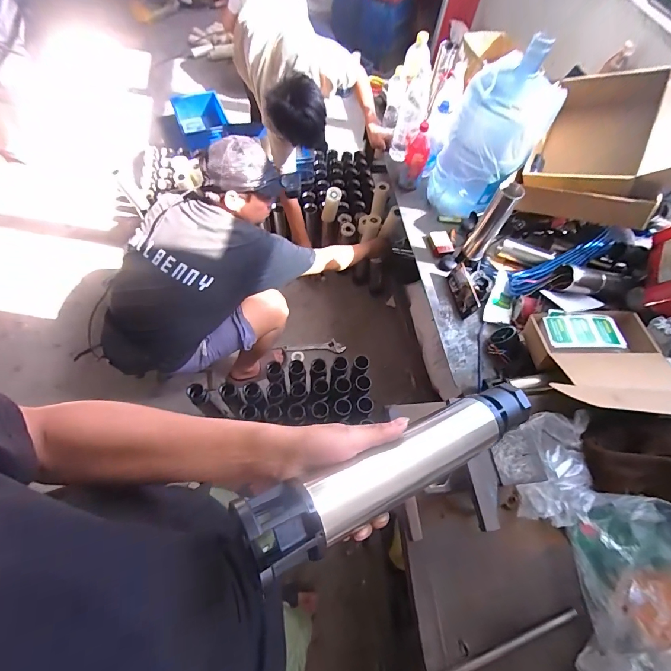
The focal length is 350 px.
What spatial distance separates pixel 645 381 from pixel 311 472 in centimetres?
81.4

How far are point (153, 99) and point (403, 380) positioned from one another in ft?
7.698

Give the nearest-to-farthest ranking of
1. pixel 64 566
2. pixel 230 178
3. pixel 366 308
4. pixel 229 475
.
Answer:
1. pixel 64 566
2. pixel 229 475
3. pixel 230 178
4. pixel 366 308

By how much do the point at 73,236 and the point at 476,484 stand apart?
2.243 m

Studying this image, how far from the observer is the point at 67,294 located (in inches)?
68.15

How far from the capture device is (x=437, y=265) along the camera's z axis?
45.74 inches

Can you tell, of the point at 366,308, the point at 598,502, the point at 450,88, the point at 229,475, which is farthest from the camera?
the point at 366,308

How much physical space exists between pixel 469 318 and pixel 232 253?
0.744 meters

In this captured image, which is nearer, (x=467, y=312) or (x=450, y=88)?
(x=467, y=312)

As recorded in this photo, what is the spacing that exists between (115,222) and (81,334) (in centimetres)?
69.9

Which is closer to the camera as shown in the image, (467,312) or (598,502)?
(598,502)

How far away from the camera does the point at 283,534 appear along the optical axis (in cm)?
27.2

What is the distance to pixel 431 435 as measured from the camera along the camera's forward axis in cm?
37.1

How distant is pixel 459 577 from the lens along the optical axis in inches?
26.26

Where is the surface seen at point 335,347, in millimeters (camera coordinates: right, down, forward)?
(-1, 58, 1661)

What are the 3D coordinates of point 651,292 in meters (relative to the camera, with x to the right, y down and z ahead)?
(0.847, -0.115, 0.932)

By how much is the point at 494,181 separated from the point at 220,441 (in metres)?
1.180

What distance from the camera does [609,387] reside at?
73.3 cm

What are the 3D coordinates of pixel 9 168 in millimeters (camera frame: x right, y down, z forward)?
(-1872, -959, 1996)

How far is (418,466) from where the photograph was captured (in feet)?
1.124

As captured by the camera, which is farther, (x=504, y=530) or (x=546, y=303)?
(x=546, y=303)

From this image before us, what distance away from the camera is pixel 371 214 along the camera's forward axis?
62.17 inches

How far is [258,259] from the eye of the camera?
1.095 meters
